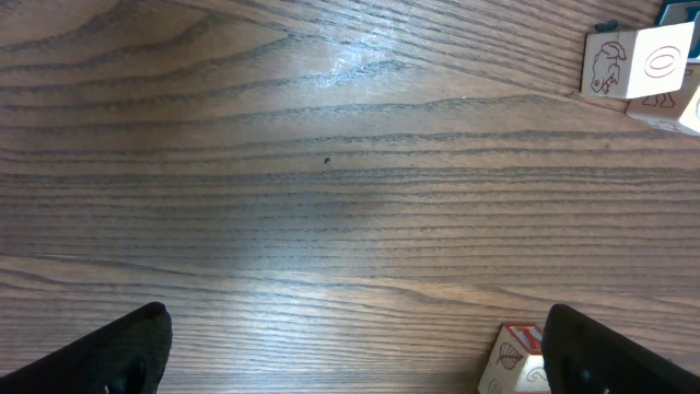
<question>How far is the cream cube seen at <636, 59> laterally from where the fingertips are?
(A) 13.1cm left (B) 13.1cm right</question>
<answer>B</answer>
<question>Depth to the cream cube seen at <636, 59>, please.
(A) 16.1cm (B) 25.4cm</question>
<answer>A</answer>
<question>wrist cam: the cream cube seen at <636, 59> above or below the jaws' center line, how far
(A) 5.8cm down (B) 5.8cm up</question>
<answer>B</answer>
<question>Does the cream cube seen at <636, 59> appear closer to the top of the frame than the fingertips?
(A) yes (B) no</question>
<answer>A</answer>
